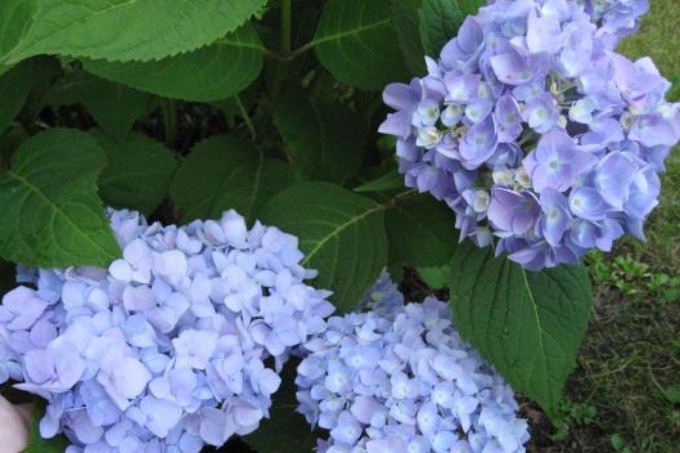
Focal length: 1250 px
Input: Tell me the distance from the camera to the green leaf located at (194, 70).
Output: 35.9 in from the camera.
Input: Point (480, 292) is less than 10 in from camera, true?
Output: nope
Input: What distance separates point (50, 233) from the camera?
Output: 33.2 in from the camera.
Input: Give me the direct distance from the green leaf located at (194, 70) to point (480, 292).
Output: I get 10.3 in.
Input: Calculate the distance from point (189, 288) to point (483, 350).
Output: 8.4 in
Input: In this picture, how far from the camera is point (483, 350)?
Output: Depth: 34.6 in.
